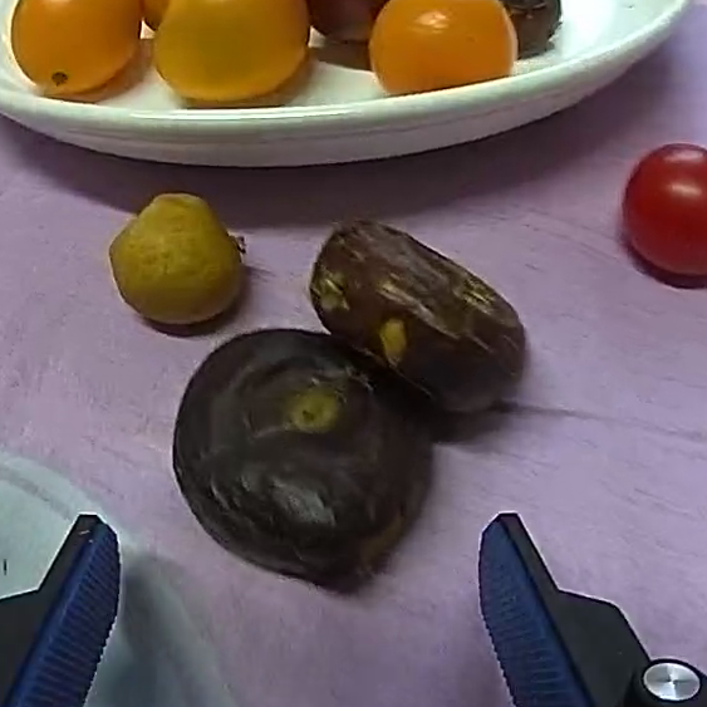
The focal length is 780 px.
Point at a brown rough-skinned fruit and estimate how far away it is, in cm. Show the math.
Location: (392, 298)
Edge pixels: (320, 250), (517, 379)
Size in pixels = sqrt((517 - 320)^2 + (379 - 250)^2) = 235 px
Real size ≈ 3.9 cm
Distance = focal length * real size / size in pixels = 780 * 3.9 / 235 = 12.9 cm
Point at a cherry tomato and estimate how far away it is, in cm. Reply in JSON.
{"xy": [685, 196], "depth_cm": 15.0}
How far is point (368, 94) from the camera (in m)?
0.20
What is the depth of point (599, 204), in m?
0.18
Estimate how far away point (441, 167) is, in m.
0.19
